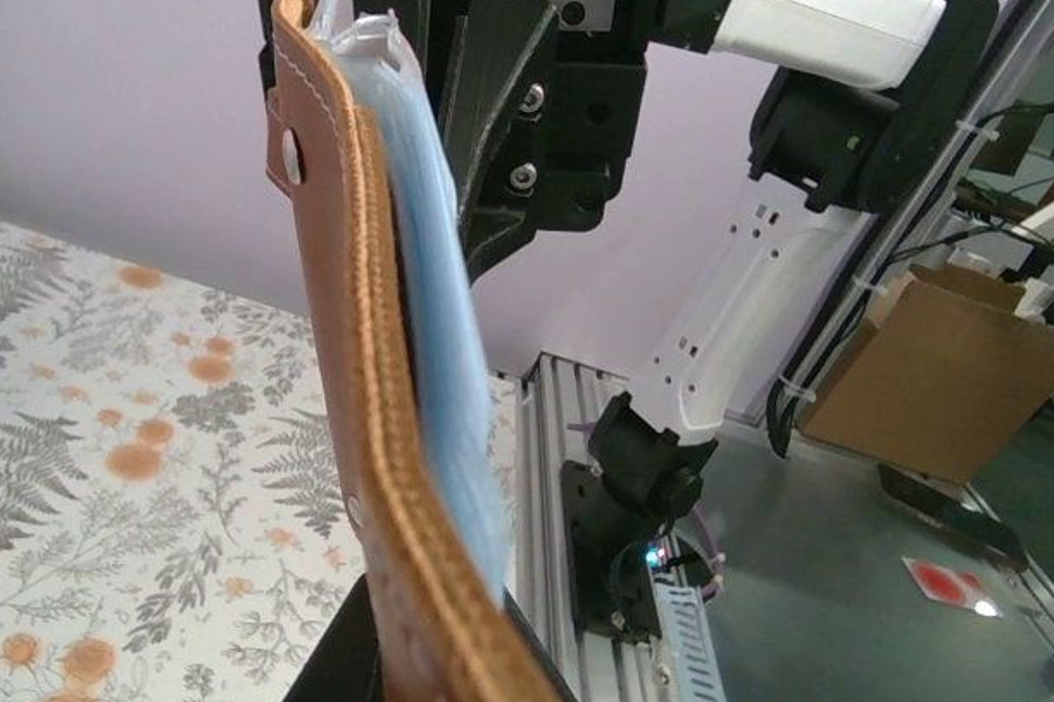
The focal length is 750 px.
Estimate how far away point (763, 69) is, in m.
0.744
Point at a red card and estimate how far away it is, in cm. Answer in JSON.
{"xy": [951, 587], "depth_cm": 75.5}
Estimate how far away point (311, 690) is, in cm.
6.4
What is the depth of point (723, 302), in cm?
51.6
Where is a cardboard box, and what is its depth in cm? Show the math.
Pixel: (946, 375)
Edge pixels: (902, 468), (1016, 287)
Size in pixels = sqrt((1016 - 902)^2 + (468 - 287)^2) = 214 px
Real size: about 25.0 cm
Distance = focal length * real size / size in pixels = 750 * 25.0 / 214 = 87.6 cm
